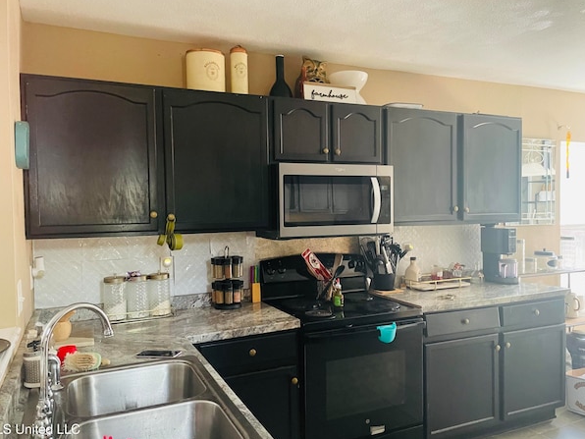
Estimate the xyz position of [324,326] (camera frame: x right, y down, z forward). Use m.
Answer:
(0.17, 0.56, 2.42)

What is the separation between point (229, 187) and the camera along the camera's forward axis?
2534 mm

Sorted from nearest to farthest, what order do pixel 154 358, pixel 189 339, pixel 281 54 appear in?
pixel 154 358
pixel 189 339
pixel 281 54

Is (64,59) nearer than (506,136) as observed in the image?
Yes

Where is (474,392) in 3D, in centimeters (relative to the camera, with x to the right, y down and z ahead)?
(115, 110, 290)

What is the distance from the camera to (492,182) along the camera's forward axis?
3.28 meters

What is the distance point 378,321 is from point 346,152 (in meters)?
1.02

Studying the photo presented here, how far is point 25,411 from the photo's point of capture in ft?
4.62

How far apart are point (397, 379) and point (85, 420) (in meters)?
1.78

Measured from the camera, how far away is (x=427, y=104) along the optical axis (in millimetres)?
3516

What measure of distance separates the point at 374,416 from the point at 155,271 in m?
1.49

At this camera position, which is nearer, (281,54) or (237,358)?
(237,358)

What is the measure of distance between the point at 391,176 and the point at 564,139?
2306 mm

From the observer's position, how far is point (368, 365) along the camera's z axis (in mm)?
2535

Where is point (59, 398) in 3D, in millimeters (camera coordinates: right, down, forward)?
(-761, 583, 1510)

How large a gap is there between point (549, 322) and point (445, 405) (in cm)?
100

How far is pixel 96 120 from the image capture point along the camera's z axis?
225cm

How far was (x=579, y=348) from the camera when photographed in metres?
3.70

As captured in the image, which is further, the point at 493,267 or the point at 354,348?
the point at 493,267

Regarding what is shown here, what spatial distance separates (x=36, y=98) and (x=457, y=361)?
2733mm

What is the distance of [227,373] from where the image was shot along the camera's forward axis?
7.32 ft

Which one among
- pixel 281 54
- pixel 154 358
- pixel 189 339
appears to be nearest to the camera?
pixel 154 358

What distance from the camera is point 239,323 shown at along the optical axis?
7.68 feet
